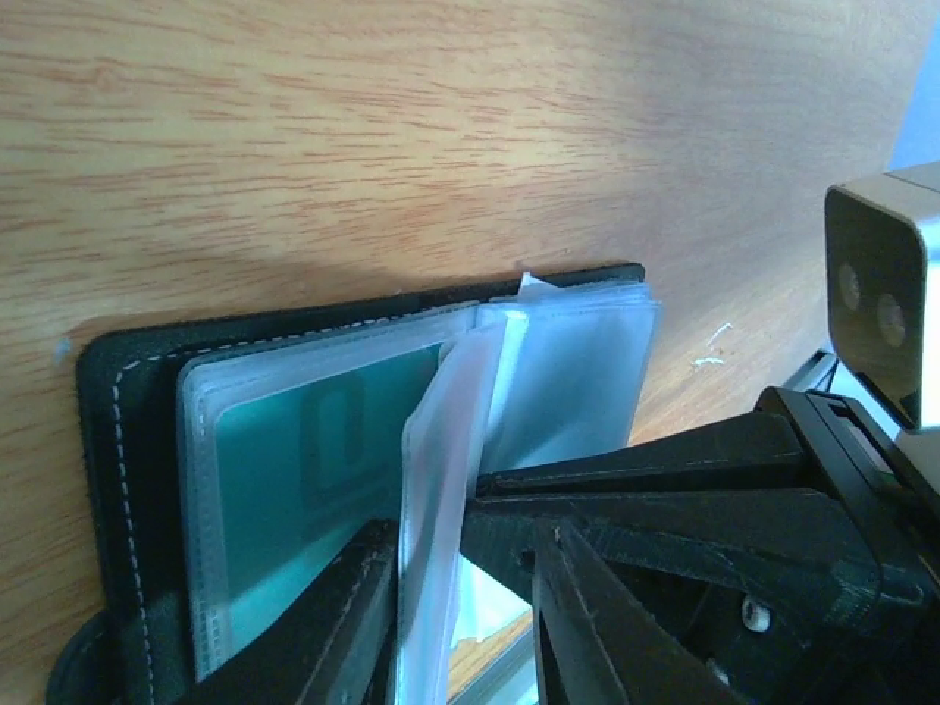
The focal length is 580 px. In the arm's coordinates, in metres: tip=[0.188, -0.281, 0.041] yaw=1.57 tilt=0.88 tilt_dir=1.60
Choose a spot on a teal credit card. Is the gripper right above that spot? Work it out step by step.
Teal credit card: at (312, 451)
Going straight down, the gripper lands at: (374, 491)
Offset right in the picture ≈ -0.012 m
Offset up in the picture ≈ 0.015 m
Picture right, in the arm's axes = (cos(yaw), sin(yaw)) = (cos(1.57), sin(1.57)) = (0.001, 1.000)
Picture up, in the arm's axes = (-sin(yaw), cos(yaw)) = (-1.000, 0.001)
Move = offset right × picture right + offset up × picture up = -0.012 × (0.001, 1.000) + 0.015 × (-1.000, 0.001) = (-0.015, -0.012) m
Target = tip + move = (0.188, -0.281) + (-0.015, -0.012) = (0.173, -0.293) m
Distance to move = √((-0.015)² + (-0.012)²) = 0.019 m
Lined up (within 0.02 m)? 0.019 < 0.02, so yes
